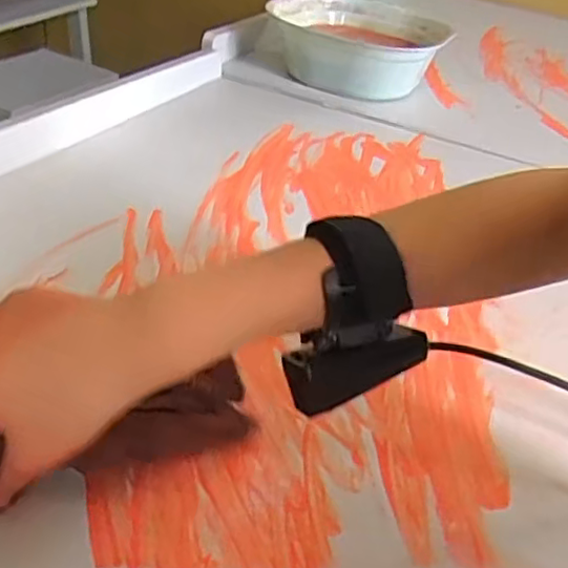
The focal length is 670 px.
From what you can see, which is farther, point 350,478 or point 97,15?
point 97,15

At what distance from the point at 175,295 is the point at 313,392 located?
8.7 cm

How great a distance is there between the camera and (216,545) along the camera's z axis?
33.3 cm

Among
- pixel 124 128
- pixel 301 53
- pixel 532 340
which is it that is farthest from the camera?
pixel 301 53

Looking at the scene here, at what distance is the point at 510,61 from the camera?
107.8cm

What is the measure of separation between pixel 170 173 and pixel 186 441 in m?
0.44

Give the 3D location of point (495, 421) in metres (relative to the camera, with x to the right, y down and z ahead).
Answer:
(0.129, 0.083, 0.411)

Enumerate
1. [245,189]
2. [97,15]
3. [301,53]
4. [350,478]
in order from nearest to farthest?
1. [350,478]
2. [245,189]
3. [301,53]
4. [97,15]

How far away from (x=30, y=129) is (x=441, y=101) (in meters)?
0.51

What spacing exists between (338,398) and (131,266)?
23.1cm

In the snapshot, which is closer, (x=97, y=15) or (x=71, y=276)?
(x=71, y=276)

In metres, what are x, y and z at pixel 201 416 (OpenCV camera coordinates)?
(-0.042, 0.068, 0.359)

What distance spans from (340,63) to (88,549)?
0.62 metres

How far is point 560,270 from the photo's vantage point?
317 mm

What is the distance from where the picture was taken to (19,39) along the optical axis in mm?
1675

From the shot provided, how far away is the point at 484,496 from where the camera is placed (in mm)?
366

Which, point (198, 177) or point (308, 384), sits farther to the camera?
point (198, 177)

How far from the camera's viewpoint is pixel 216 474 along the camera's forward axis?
0.37 m

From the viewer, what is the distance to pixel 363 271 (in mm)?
293

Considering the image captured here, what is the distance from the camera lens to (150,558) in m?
0.33

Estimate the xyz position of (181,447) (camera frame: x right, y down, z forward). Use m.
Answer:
(-0.052, 0.083, 0.357)

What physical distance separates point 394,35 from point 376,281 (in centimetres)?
74.5

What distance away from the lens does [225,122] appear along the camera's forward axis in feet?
2.65
